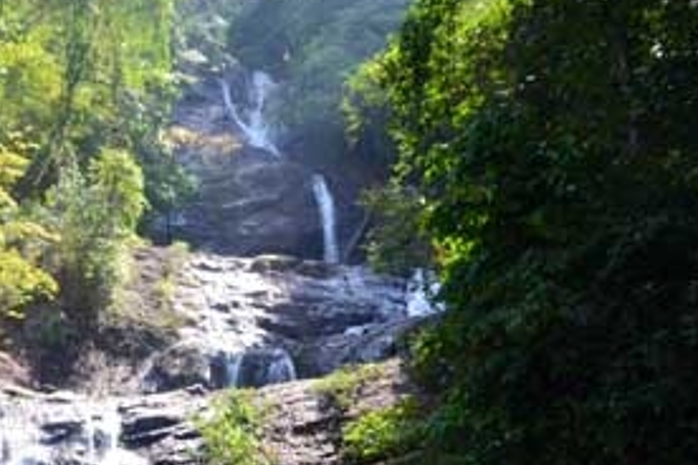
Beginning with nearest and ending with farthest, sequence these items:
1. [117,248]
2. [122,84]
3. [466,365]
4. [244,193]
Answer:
[466,365] < [117,248] < [122,84] < [244,193]

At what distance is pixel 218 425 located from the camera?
15.4 meters

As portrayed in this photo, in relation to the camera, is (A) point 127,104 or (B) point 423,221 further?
(A) point 127,104

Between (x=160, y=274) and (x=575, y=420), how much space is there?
20965mm

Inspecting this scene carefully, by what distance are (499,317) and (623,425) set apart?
1039 millimetres

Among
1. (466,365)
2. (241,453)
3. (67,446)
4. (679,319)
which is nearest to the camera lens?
(679,319)

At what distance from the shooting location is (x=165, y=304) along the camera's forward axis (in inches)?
1001

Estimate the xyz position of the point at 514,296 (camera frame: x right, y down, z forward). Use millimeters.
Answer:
(1103, 444, 7123)

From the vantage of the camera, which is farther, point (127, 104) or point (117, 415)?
point (127, 104)

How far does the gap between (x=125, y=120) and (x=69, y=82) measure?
344 centimetres

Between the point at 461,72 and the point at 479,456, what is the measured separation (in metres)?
4.86

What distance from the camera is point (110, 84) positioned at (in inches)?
1142

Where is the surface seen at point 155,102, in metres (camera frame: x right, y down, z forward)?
(-6.41, -4.31, 33.68)

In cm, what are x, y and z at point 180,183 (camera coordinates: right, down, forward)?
(-556, -163, 3357)

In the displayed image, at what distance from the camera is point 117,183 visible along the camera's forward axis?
25187 millimetres

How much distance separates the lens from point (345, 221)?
35884 mm

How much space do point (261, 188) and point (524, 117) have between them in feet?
97.4

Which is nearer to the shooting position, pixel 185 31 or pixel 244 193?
pixel 244 193

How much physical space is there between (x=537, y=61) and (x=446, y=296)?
93.3 inches

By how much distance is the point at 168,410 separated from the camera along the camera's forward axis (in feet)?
61.6

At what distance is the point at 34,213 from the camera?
24126mm

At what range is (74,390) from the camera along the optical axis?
72.9 ft

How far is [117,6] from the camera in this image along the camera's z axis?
28011 millimetres
